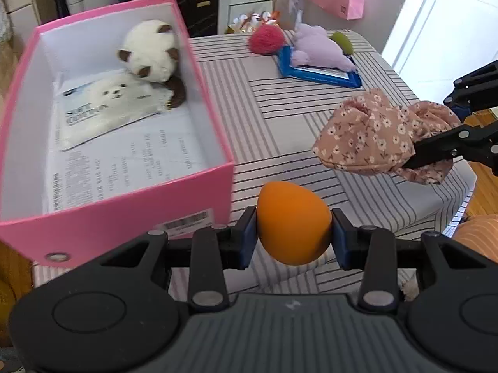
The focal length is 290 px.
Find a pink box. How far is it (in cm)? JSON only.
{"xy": [55, 223], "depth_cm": 14.2}
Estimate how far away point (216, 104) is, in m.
0.373
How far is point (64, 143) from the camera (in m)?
0.267
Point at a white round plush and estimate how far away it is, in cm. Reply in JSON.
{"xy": [148, 46], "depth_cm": 31.0}
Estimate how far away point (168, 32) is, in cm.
32.2
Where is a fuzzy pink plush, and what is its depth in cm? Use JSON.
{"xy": [266, 39], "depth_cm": 43.6}
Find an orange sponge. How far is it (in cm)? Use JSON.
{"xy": [292, 216], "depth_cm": 13.6}
